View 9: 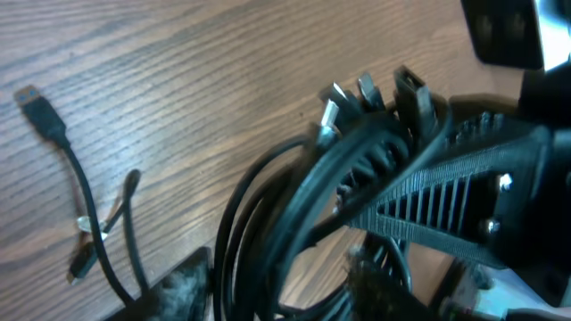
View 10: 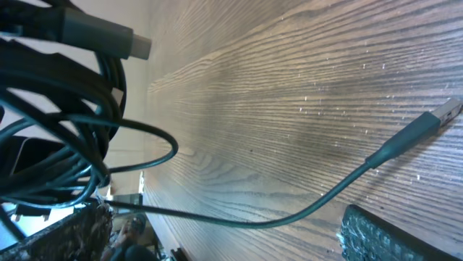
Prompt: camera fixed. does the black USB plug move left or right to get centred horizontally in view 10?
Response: left

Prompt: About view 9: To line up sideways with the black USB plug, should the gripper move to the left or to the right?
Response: left

